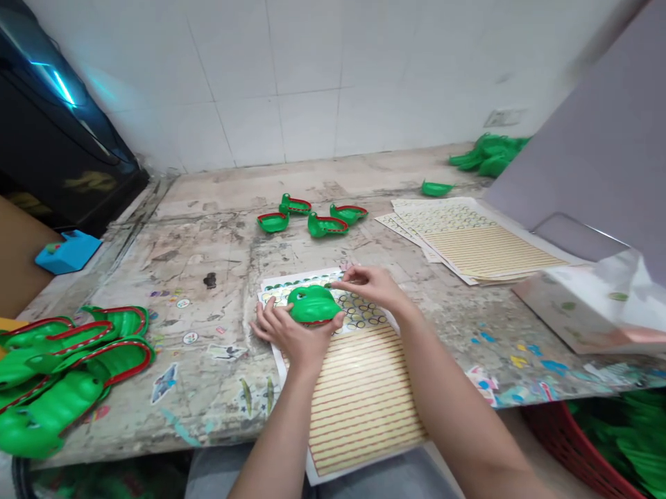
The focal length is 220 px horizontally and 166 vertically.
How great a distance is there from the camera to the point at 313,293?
381mm

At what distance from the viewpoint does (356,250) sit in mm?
557

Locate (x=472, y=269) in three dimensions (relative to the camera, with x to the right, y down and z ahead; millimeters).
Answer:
(278, 56, 521)

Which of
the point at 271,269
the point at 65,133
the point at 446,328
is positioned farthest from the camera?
the point at 65,133

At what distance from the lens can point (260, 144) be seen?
3.240 ft

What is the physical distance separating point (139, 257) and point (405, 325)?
2.109 ft

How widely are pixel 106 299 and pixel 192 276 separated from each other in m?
0.193

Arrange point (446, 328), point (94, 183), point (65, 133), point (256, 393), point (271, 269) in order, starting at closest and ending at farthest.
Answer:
point (256, 393) → point (446, 328) → point (271, 269) → point (65, 133) → point (94, 183)

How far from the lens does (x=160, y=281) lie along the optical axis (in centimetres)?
43.5

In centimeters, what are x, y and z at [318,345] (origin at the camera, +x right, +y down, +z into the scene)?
(-2.3, 18.1, 30.9)

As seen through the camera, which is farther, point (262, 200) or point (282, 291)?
point (262, 200)

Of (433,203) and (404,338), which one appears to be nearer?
(404,338)

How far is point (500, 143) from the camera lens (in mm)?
970

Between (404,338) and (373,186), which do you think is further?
(373,186)

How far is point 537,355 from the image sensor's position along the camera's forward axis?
1.296 ft

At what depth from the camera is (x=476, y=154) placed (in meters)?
1.000

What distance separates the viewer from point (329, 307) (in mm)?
334

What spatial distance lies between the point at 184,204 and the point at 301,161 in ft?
2.185

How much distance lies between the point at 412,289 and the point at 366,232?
0.234 m

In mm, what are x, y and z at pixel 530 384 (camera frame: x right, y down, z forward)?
(262, 245, 357)

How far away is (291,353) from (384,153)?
1.269 meters

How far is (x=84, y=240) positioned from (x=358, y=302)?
755 millimetres

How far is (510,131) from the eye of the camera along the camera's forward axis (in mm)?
1276
